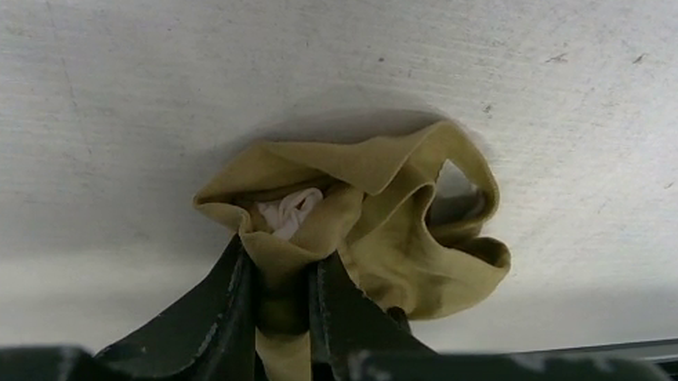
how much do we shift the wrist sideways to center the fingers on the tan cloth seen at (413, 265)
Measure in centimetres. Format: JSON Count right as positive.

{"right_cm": 3.9}

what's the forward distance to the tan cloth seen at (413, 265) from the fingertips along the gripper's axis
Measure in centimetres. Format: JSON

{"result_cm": 0.9}

